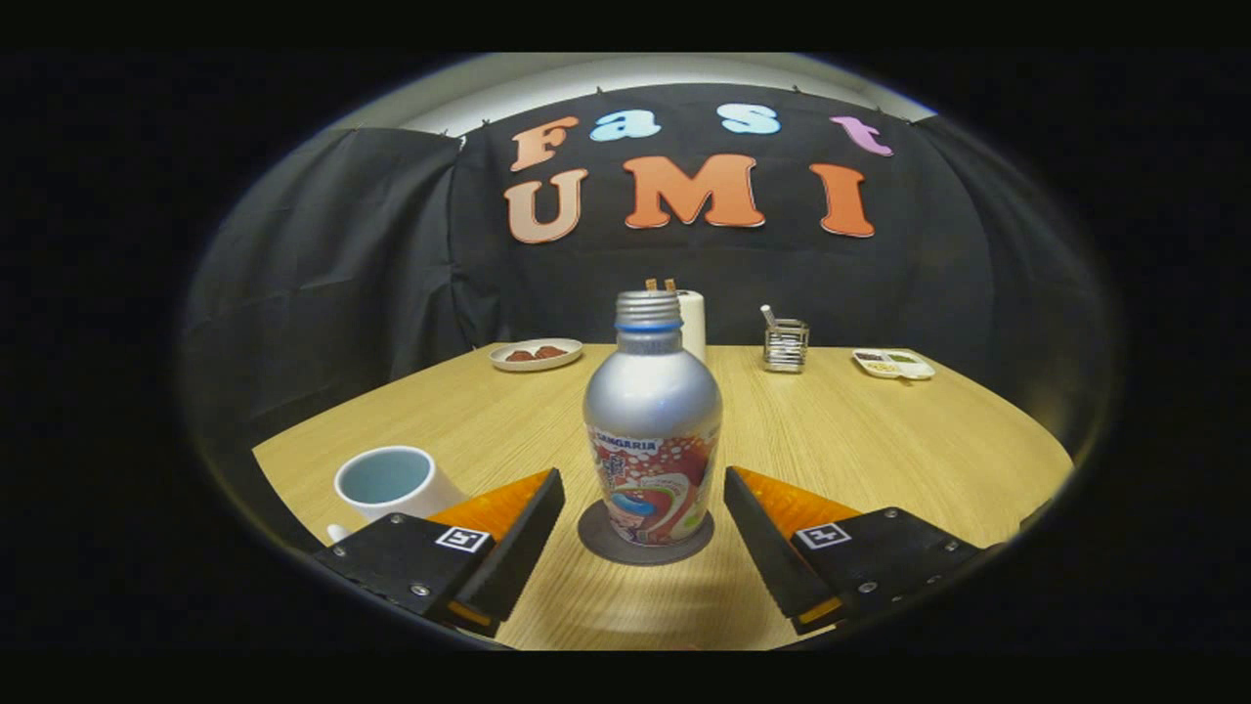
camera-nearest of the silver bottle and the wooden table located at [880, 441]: The silver bottle.
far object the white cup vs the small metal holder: The small metal holder.
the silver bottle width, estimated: 3 inches.
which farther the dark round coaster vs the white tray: The white tray.
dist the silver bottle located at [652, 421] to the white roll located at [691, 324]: 17 inches.
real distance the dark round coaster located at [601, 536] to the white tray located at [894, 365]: 25 inches.
